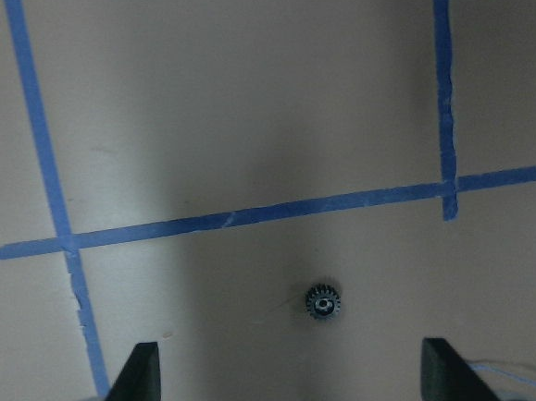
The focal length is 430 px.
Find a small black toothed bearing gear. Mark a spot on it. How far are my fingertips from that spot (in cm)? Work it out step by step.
Where the fingertips would meet: pixel (287, 349), depth ≈ 16.0 cm
Small black toothed bearing gear: pixel (322, 299), depth ≈ 27.7 cm
Forward = object depth − fingertip depth = 27.7 − 16.0 = 11.7 cm
Right of the fingertips ≈ 3.2 cm
Down from the fingertips ≈ 1.0 cm
Distance = √(forward² + right² + down²) = √(11.7² + 3.2² + 1.0²) = 12.2 cm
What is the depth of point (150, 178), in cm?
26.7
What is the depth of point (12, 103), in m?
0.258
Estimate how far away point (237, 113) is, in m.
0.259
